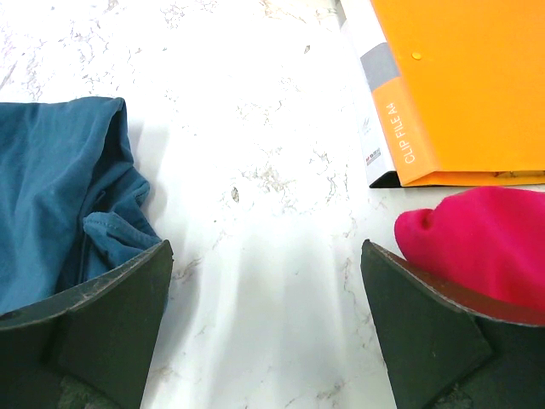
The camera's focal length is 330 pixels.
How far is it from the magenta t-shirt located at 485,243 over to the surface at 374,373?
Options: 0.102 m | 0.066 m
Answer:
0.102 m
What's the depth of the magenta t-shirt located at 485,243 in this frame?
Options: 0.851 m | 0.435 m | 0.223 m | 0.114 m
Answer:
0.114 m
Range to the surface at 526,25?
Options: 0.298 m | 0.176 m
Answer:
0.298 m
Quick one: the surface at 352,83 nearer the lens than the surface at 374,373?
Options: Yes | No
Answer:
No
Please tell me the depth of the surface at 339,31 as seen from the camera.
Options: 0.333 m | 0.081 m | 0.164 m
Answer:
0.333 m
